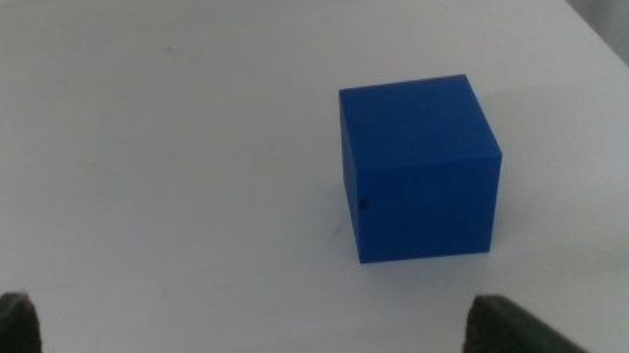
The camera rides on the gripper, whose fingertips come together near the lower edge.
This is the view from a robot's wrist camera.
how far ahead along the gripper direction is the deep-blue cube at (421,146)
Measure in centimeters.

The deep-blue cube at (421,146): 13.6 cm.

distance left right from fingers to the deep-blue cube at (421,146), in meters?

For the deep-blue cube at (421,146): 0.066 m right.

